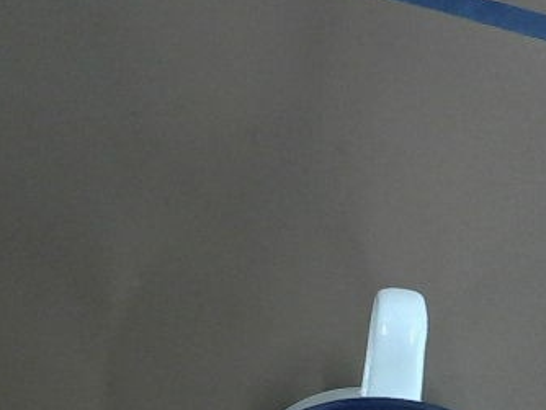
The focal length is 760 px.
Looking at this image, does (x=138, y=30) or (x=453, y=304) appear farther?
(x=138, y=30)

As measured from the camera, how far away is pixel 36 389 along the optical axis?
28.7 centimetres

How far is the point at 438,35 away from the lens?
29.4 cm

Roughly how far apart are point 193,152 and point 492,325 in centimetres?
13.1

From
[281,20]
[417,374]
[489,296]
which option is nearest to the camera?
[417,374]

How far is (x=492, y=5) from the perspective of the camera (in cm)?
29.3

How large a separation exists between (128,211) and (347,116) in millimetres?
91

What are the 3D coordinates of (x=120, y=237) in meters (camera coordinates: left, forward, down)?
(0.058, 0.293, 0.013)

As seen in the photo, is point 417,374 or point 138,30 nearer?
point 417,374

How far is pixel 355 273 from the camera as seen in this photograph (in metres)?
0.284

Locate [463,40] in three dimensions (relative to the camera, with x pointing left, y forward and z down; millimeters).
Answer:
(-73, 293, -63)

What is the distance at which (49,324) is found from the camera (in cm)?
29.0

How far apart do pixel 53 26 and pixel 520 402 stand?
0.751ft

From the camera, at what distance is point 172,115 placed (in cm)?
29.8

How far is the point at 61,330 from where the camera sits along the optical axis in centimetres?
29.0

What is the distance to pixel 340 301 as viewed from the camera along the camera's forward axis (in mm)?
283

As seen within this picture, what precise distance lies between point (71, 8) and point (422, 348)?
0.192 metres

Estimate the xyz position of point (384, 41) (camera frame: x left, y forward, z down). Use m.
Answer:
(-0.043, 0.295, -0.062)

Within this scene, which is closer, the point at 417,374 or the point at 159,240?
the point at 417,374

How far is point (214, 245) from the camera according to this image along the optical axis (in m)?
0.289

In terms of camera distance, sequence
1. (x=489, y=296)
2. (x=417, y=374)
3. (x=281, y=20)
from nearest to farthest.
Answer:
1. (x=417, y=374)
2. (x=489, y=296)
3. (x=281, y=20)

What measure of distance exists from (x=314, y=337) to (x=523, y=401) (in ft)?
0.268
